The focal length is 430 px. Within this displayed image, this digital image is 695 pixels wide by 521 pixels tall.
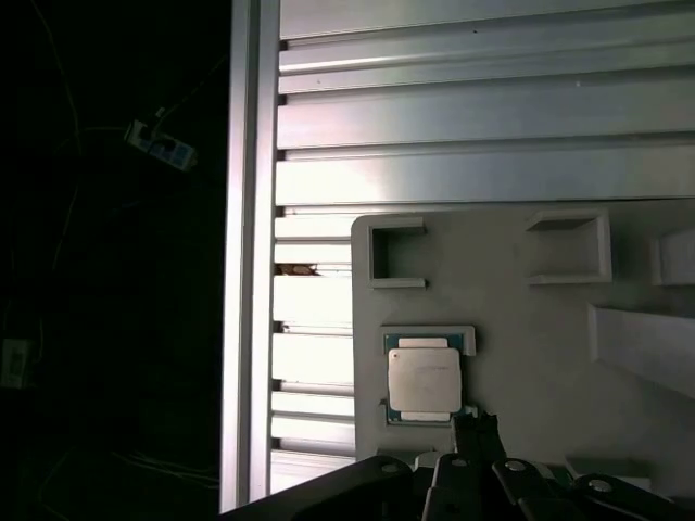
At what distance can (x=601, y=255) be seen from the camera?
0.217 metres

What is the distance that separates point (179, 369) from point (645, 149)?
1.193 meters

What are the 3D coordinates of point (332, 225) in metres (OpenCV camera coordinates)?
(-0.008, -0.029, 0.288)

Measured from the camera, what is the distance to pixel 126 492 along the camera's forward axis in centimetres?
121.6

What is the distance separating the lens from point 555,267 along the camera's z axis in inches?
10.01

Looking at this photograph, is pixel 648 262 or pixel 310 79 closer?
pixel 648 262

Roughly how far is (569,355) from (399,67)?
0.688 feet

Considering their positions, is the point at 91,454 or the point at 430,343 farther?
the point at 91,454

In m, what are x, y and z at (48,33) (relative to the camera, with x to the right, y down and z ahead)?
(-0.959, -0.761, 1.375)

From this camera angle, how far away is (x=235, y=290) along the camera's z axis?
29.9cm

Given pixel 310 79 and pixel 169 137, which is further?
pixel 169 137

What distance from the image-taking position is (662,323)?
0.563 feet

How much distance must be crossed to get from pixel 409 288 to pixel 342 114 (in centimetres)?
12.5

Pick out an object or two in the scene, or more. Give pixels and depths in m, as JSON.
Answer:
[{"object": "ribbed metal table", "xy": [478, 163], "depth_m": 0.270}]

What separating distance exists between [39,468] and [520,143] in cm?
161.1

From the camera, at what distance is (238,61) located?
303 millimetres

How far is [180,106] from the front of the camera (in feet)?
4.070

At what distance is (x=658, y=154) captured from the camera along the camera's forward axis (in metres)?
0.246
